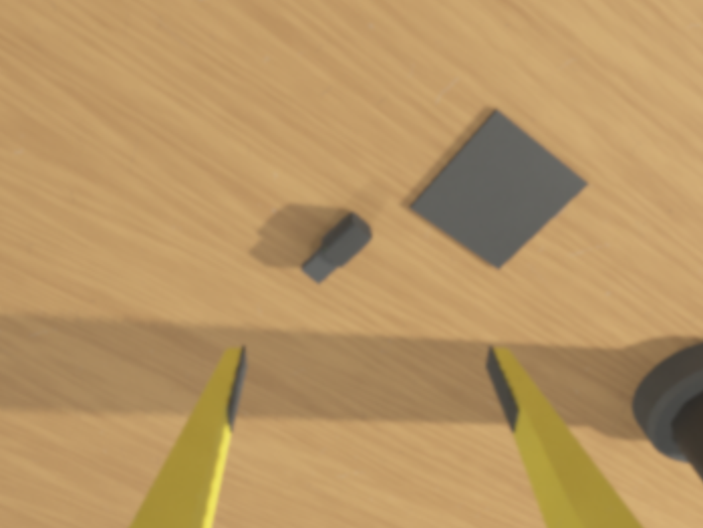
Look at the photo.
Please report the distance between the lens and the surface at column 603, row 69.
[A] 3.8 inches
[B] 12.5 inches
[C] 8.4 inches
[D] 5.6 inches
C

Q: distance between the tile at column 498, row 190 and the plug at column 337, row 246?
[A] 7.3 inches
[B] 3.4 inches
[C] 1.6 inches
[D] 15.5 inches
B

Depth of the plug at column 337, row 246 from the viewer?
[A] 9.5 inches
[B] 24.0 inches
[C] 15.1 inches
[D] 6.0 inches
A

